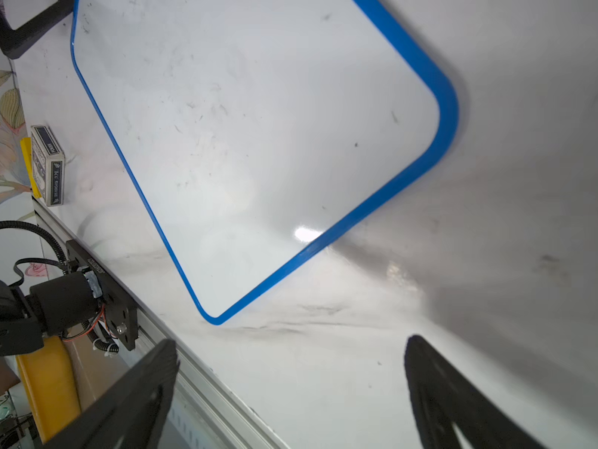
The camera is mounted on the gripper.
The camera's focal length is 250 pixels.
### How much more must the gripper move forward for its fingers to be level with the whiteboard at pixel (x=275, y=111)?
Around 0.079 meters.

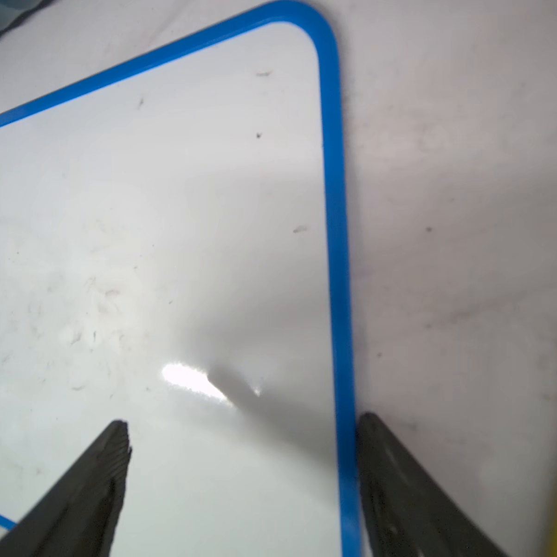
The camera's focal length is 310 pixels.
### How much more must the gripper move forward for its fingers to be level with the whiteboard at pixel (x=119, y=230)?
Around 0.066 meters.

